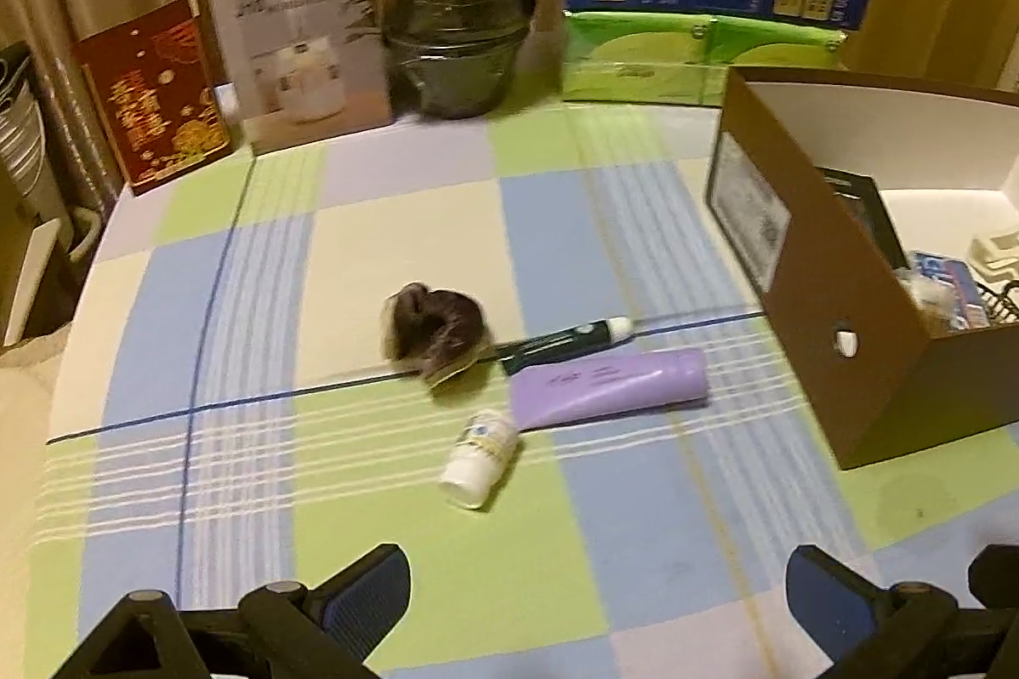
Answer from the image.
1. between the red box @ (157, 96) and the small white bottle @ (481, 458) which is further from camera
The red box
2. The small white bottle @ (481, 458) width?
Approx. 3 centimetres
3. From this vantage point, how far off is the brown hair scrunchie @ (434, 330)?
Approx. 35 centimetres
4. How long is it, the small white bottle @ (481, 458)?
Approx. 5 centimetres
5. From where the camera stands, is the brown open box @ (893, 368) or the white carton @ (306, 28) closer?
The brown open box
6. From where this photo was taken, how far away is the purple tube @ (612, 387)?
Approx. 35 centimetres
